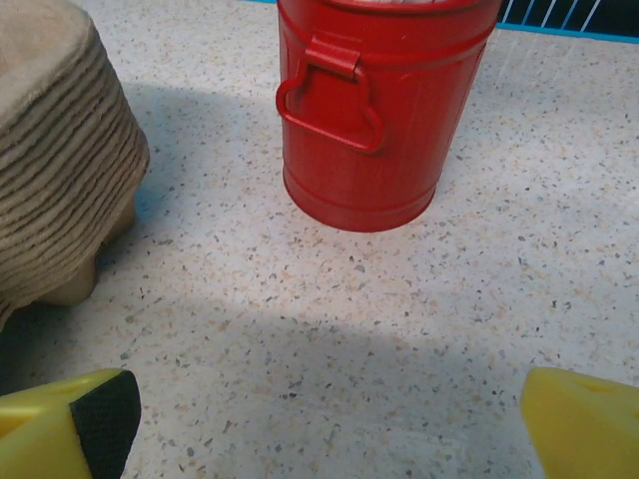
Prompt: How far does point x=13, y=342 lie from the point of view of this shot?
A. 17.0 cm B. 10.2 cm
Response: A.

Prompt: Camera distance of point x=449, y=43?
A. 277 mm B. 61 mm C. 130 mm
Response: C.

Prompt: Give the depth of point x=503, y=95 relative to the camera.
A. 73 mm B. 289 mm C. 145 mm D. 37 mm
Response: B.

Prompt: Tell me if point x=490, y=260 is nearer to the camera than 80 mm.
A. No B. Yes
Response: A.

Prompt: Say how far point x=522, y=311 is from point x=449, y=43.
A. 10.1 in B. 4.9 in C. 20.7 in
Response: B.

